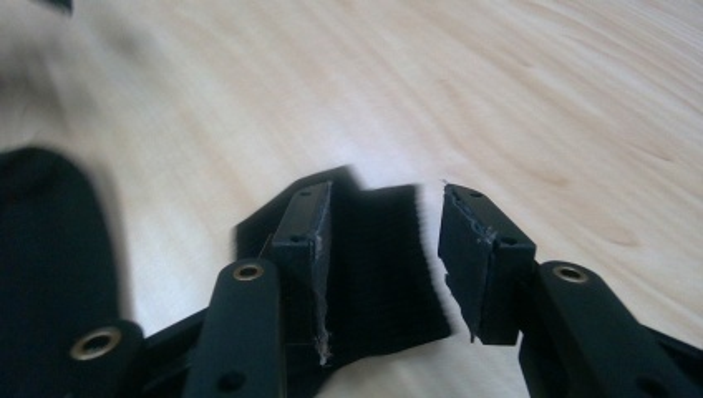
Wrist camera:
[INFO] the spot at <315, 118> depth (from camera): 218 mm
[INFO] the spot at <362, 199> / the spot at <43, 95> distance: 216 mm
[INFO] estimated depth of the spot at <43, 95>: 227 mm
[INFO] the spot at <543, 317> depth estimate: 65 mm
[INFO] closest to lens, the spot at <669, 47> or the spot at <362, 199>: the spot at <362, 199>
